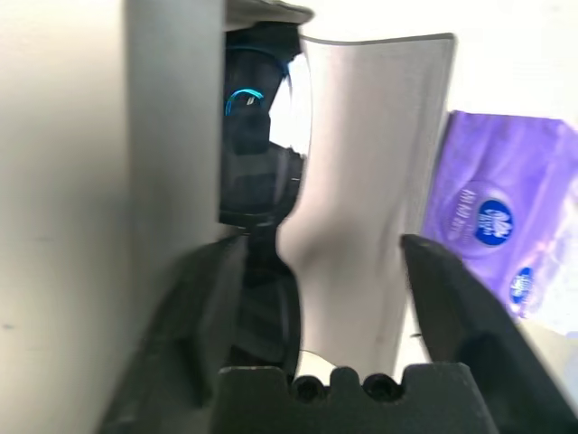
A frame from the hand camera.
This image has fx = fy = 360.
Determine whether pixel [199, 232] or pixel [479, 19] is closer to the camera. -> pixel [199, 232]
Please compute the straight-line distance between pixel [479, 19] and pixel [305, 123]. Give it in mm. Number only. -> 173
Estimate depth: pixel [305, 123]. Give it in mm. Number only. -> 118
